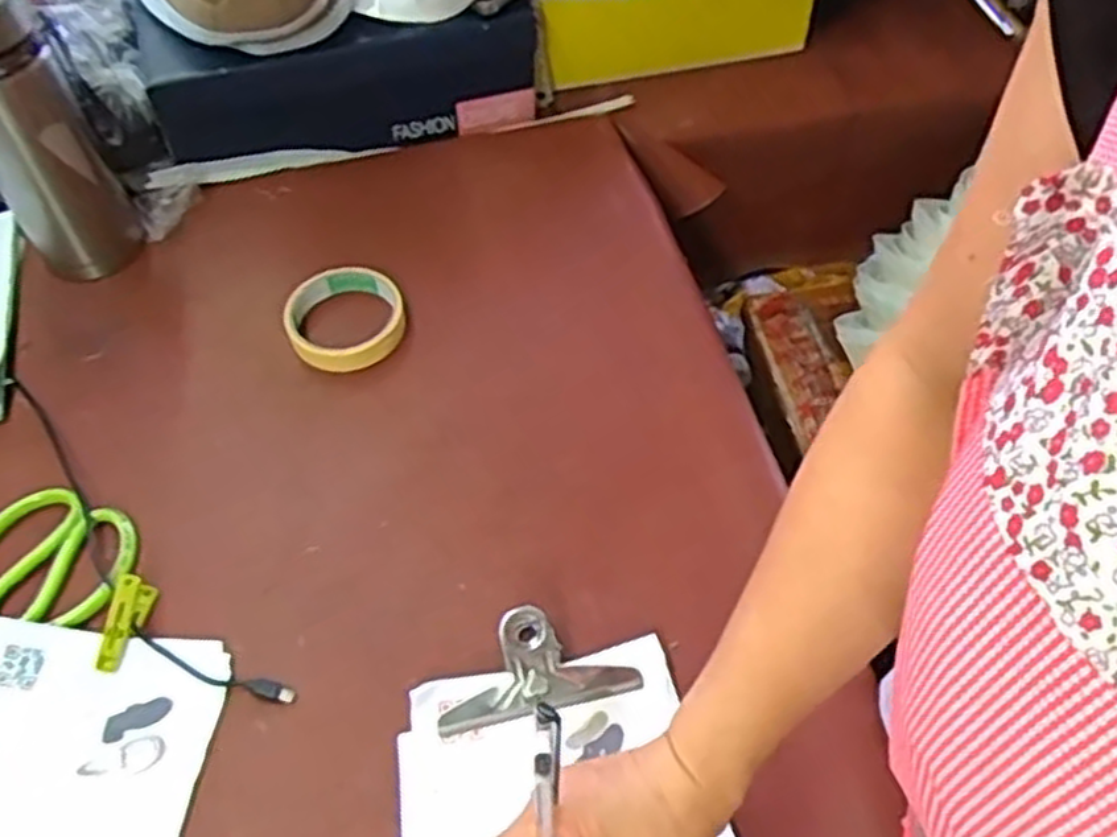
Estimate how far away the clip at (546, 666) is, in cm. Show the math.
Edges: (437, 725), (642, 674)
Actual size ≈ 12.3 cm
Size in pixels = √((642 − 437)² + (725 − 674)²) = 211 px
Focal length ≈ 950 px
Depth = focal length × actual size ÷ size in pixels = 950 × 12.3 ÷ 211 = 55.4 cm
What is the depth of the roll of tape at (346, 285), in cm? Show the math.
Edges: (282, 319), (407, 319)
Actual size ≈ 9.6 cm
Size in pixels = 407 − 282 = 125 px
Depth = focal length × actual size ÷ size in pixels = 950 × 9.6 ÷ 125 = 73.0 cm
